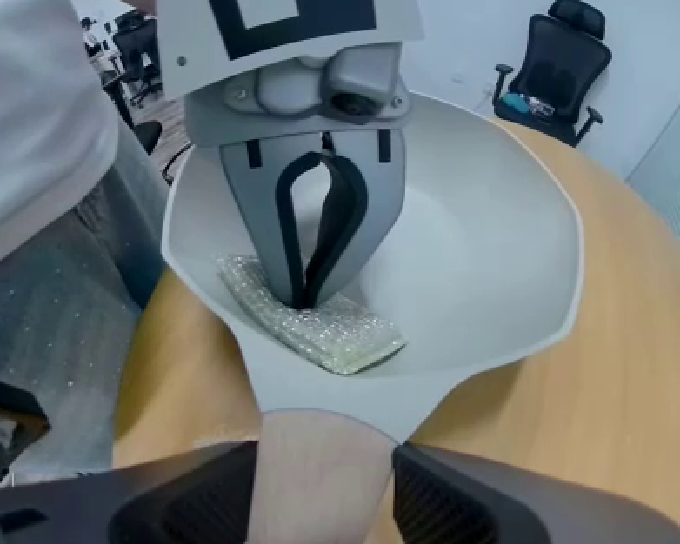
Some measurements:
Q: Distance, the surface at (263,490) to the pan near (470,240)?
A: It comes to 25.8 centimetres.
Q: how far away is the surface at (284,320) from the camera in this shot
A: Depth: 14.5 centimetres.
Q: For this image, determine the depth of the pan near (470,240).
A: Somewhere near 24.5 centimetres.
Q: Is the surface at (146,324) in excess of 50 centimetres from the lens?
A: no
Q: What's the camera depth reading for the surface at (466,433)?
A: That's 16.5 centimetres.
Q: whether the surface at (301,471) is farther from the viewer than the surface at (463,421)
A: no
